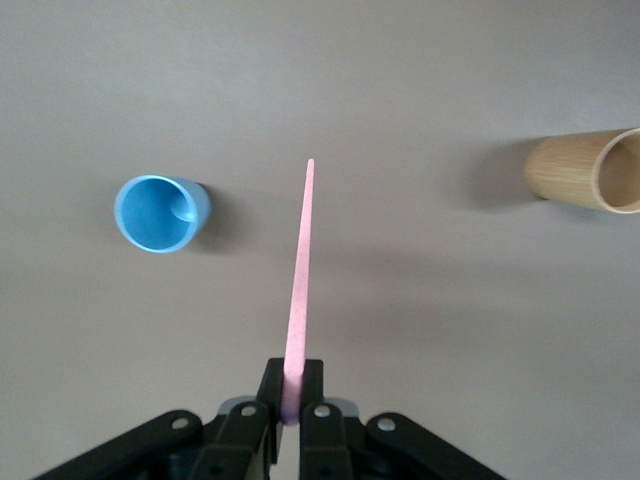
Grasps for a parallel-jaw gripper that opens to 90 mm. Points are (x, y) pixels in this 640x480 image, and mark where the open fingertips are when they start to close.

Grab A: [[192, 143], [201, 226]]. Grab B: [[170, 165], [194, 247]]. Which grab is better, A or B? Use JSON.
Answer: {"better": "B", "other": "finger_hits_object"}

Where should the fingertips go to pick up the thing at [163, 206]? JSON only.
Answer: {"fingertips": [[147, 171], [183, 249]]}

